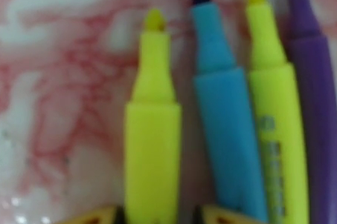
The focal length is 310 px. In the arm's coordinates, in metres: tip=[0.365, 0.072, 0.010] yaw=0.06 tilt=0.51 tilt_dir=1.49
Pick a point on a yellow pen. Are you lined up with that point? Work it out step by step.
Yellow pen: pixel (154, 152)
Going straight down, the gripper lands at: (168, 222)
Offset right in the image ≈ -0.004 m
Offset up in the image ≈ 0.026 m
Image right, in the arm's axes = (cos(yaw), sin(yaw)) = (cos(0.06), sin(0.06)) = (0.998, 0.060)
Image up, in the arm's axes = (-sin(yaw), cos(yaw)) = (-0.060, 0.998)
Move = offset right · image right + offset up · image up = -0.004 · (0.998, 0.060) + 0.026 · (-0.060, 0.998) = (-0.006, 0.026) m
New position = tip + move = (0.365, 0.072) + (-0.006, 0.026) = (0.359, 0.098) m
Distance to move = √((-0.006)² + 0.026²) = 0.027 m
Lined up (within 0.02 m)? 0.027 ≥ 0.02, so no
